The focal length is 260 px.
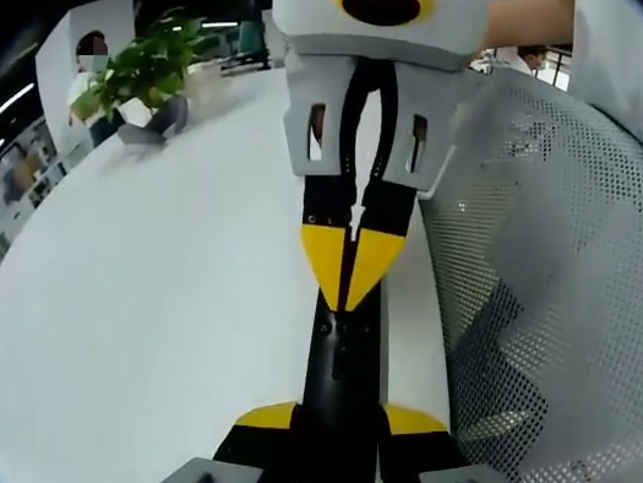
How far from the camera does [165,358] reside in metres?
0.140

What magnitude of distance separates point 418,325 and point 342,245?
0.246 ft

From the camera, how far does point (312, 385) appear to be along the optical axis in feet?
0.364

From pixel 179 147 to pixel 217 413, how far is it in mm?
457

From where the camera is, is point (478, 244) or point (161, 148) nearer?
point (478, 244)

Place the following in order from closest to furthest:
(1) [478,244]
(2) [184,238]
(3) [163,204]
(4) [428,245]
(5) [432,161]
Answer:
1. (5) [432,161]
2. (1) [478,244]
3. (4) [428,245]
4. (2) [184,238]
5. (3) [163,204]

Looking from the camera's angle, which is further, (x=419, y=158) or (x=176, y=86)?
(x=176, y=86)

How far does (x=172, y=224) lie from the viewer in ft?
0.793

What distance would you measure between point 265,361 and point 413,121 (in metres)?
0.148

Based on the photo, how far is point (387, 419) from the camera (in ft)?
0.262

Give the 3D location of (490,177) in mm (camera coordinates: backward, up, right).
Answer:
(-169, 56, 130)

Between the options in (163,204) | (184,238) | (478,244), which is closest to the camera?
(478,244)

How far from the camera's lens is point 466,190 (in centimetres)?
19.2

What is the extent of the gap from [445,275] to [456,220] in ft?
0.158

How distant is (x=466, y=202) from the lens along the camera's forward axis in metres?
0.190

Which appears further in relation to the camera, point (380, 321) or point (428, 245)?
point (428, 245)

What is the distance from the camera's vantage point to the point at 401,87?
0.097m

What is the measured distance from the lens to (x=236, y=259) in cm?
19.8

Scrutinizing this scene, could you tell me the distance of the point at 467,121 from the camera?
0.663 ft

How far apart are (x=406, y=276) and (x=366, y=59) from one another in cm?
14.0

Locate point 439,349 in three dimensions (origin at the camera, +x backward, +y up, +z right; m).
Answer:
(-0.133, -0.064, 0.070)

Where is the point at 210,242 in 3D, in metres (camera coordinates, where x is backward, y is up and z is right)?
(-0.216, 0.002, -0.099)

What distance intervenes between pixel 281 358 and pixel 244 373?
24 mm
